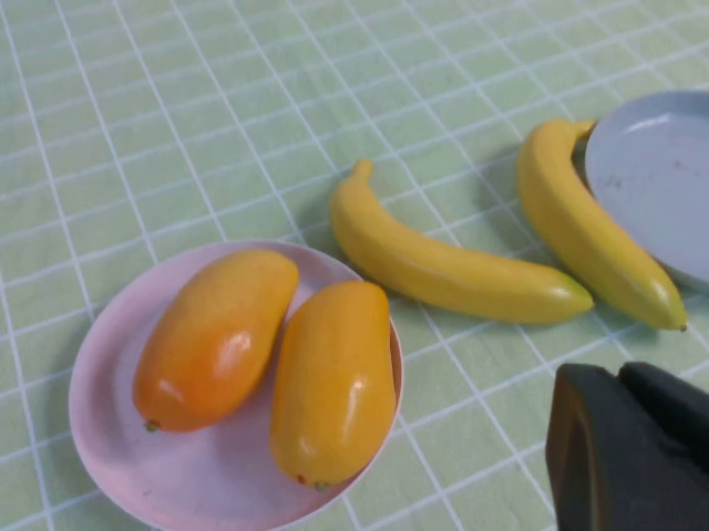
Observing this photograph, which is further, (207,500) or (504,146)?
(504,146)

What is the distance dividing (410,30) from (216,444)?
15.84 inches

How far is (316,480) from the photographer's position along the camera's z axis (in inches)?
12.81

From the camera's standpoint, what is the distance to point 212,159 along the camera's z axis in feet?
1.641

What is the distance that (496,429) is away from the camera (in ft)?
1.232

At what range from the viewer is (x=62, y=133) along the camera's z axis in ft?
1.690

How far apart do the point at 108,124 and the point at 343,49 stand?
0.205 meters

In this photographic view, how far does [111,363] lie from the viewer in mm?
396

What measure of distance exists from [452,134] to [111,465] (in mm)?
335

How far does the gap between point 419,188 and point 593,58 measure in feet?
0.715

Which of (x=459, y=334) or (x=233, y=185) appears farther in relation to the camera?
(x=233, y=185)

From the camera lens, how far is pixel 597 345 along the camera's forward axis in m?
0.408

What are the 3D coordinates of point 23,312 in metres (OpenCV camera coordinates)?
(-0.205, 0.024, 0.423)

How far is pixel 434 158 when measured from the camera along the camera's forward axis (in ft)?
1.649

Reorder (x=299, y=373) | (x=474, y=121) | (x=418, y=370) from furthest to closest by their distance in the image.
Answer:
1. (x=474, y=121)
2. (x=418, y=370)
3. (x=299, y=373)

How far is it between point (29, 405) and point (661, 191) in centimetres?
43.6

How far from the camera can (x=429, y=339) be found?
41.2 centimetres

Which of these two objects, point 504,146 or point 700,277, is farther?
point 504,146

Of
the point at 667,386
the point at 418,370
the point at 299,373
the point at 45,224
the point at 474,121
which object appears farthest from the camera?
the point at 474,121

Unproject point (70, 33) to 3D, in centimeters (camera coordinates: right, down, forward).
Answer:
(-24.4, -21.1, 58.8)

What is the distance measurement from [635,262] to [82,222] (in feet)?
1.184

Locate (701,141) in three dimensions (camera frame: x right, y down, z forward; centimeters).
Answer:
(26.7, -10.2, 51.3)

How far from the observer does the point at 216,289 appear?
0.361 m
